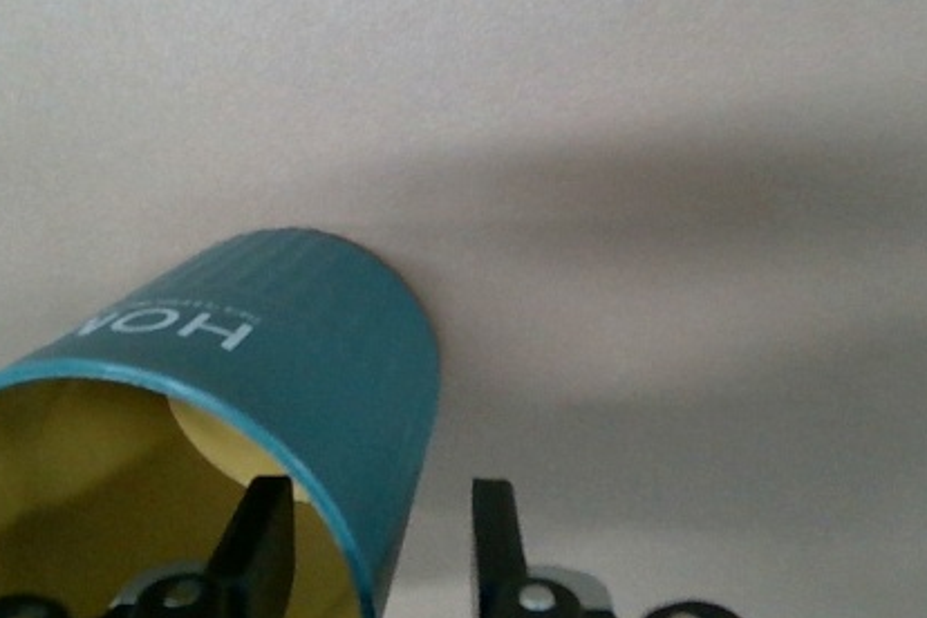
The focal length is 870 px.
Forward gap along the gripper's axis between gripper tips and the cup near (202, 457)? Give it in mm. Use a full sentence. Answer: Projected onto the approach axis, the distance from the fingertips to the cup near (202, 457) comes to 63 millimeters.
What's the sideways correction so the jaws line up with the cup near (202, 457)? Give it in mm. Use a full sentence. Answer: The off-center distance of the cup near (202, 457) from the gripper centerline is 52 millimeters left.
